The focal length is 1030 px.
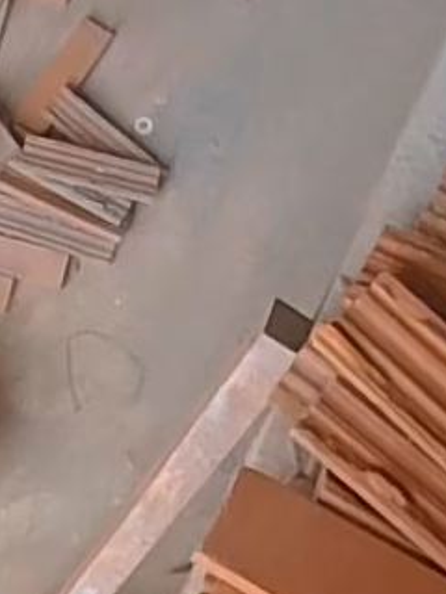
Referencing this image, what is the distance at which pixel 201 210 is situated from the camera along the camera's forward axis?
1.711 m

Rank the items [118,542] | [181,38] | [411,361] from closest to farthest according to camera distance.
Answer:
[411,361] → [118,542] → [181,38]

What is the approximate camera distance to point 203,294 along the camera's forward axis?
1724 mm

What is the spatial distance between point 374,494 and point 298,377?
9.0 cm

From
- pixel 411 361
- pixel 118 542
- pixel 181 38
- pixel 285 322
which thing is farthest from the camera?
pixel 181 38

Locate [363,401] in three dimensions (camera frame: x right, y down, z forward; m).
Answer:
(0.085, 0.063, 0.636)

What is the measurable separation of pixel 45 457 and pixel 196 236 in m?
0.444

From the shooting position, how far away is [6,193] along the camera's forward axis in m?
1.705

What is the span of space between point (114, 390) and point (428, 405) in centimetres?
114.9

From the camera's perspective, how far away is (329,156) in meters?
1.736

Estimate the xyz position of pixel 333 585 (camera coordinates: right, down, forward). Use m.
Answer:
(0.065, 0.170, 0.625)

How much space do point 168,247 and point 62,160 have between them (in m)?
0.229

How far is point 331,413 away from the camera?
640mm

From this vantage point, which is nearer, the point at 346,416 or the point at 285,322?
the point at 346,416

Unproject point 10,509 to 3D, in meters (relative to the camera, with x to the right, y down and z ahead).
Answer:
(-0.353, 0.351, 1.720)

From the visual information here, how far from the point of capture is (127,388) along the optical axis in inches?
67.98

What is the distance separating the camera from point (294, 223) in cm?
172.3

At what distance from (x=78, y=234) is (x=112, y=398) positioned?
0.278m

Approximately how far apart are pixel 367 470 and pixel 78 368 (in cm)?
114.8

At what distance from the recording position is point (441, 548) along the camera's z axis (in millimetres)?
614

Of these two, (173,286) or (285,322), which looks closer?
(285,322)

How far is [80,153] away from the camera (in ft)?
5.579

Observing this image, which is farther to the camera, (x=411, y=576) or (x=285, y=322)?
(x=285, y=322)
